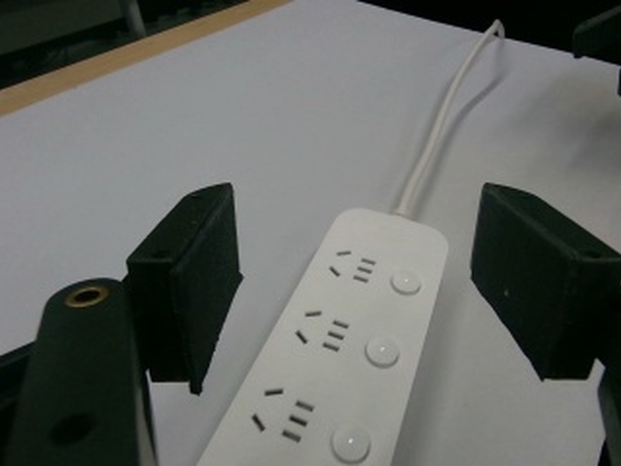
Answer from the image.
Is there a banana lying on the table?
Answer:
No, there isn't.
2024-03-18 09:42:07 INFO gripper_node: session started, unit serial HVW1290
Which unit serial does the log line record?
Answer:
The log line records unit serial HVW1290.
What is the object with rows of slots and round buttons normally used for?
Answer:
Plugging in electrical devices
What's the 3D distance the white power strip at [334, 340] to the point at [501, 146] (cm)?
Answer:
They're about 25.2 cm apart.
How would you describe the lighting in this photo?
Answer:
The lighting is rather dim, with soft shadows on the pale surface.
